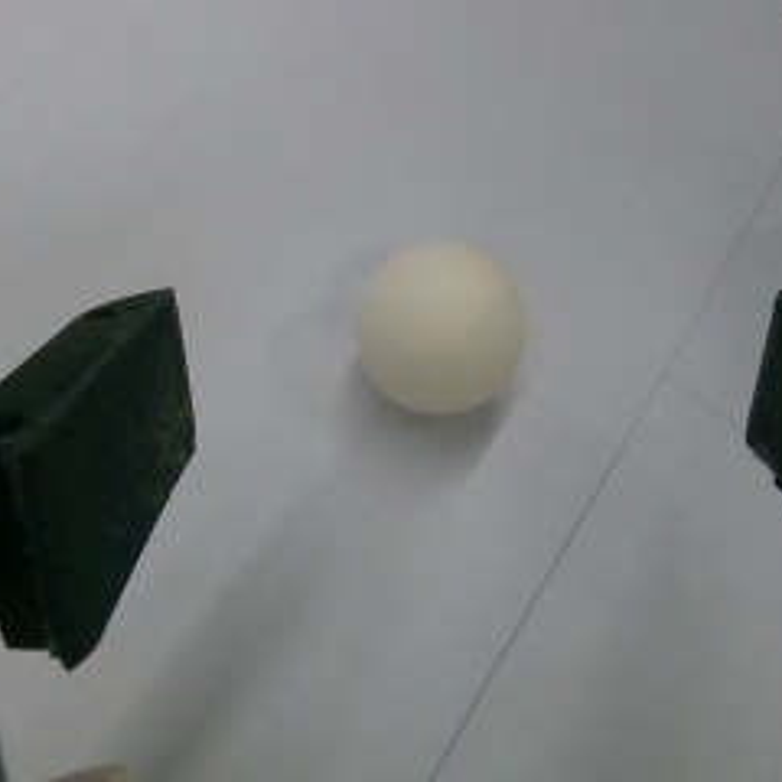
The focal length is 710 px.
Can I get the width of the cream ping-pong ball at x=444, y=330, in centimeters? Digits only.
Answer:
3.6
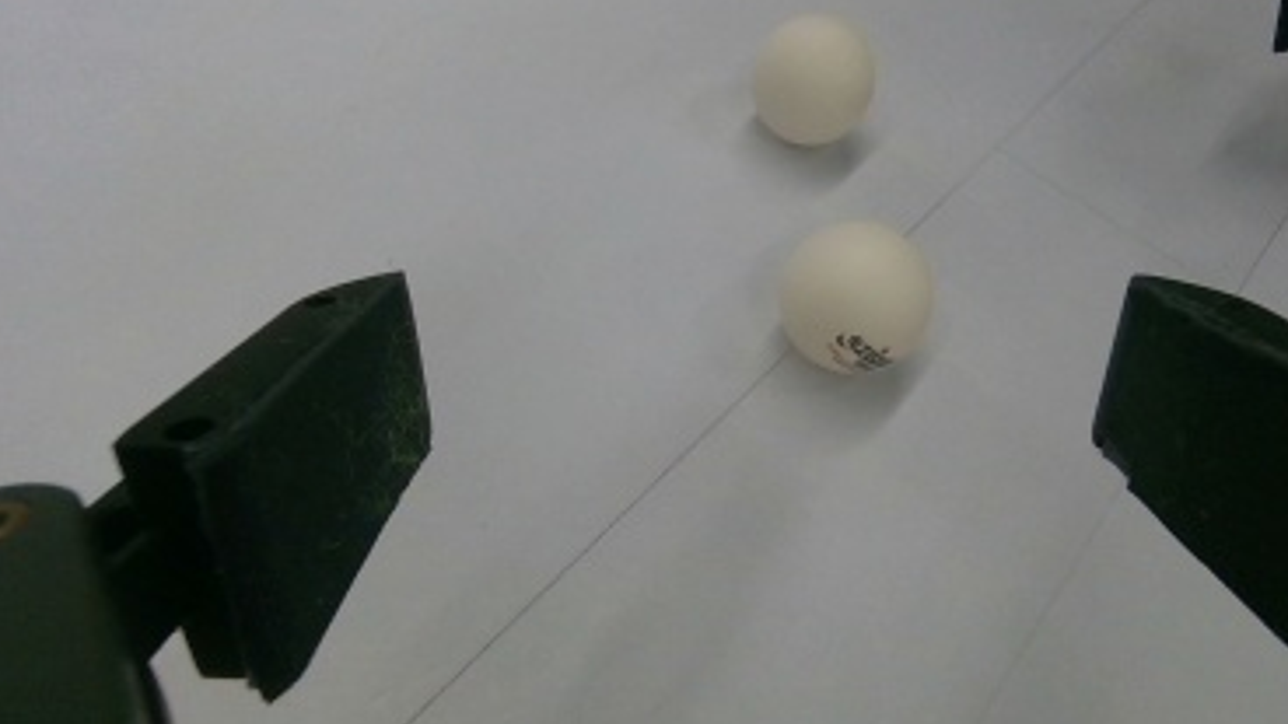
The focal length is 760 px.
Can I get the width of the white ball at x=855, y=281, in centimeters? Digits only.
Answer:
3.8
